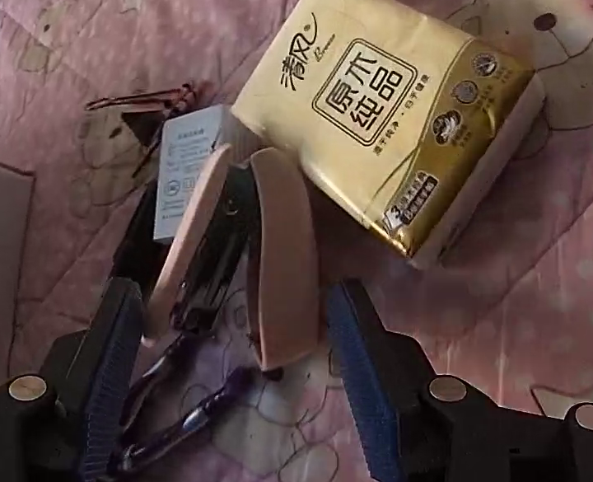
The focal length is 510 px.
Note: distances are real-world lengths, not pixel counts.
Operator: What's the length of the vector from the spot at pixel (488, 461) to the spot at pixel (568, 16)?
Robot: The spot at pixel (568, 16) lies at a distance from the spot at pixel (488, 461) of about 11.7 cm.
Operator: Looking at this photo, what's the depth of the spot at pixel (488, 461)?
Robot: The distance between the lens and the spot at pixel (488, 461) is 6.7 cm.
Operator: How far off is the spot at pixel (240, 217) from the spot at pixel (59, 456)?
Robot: The Euclidean distance from the spot at pixel (59, 456) to the spot at pixel (240, 217) measures 8.0 cm.
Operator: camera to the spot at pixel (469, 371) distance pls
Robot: From the lens, the spot at pixel (469, 371) is about 12.1 cm away.
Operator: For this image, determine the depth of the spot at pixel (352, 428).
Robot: Relative to the camera, the spot at pixel (352, 428) sits at a depth of 13.3 cm.
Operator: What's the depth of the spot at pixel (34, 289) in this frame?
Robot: The spot at pixel (34, 289) has a depth from the camera of 22.1 cm.
